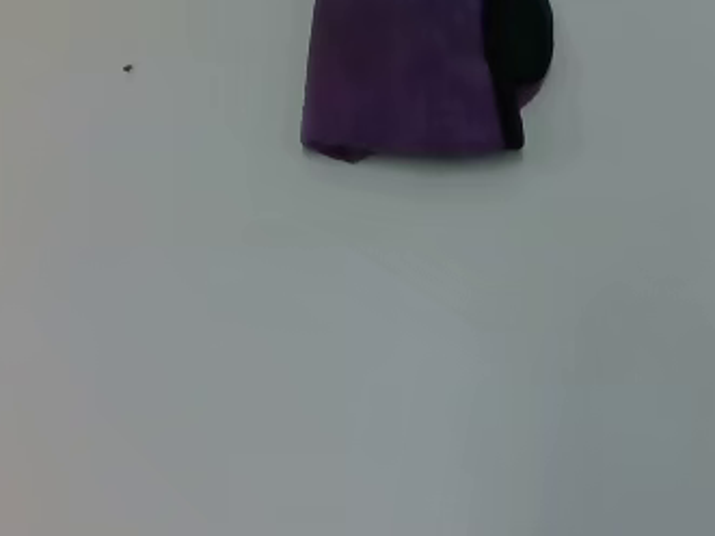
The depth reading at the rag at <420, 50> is 57.3 cm.
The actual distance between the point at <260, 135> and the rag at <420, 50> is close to 7.9 cm.
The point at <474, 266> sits 54.3 cm from the camera.
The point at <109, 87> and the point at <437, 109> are 14.9 cm apart.
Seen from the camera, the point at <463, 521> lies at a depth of 48.7 cm.
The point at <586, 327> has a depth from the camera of 52.5 cm.
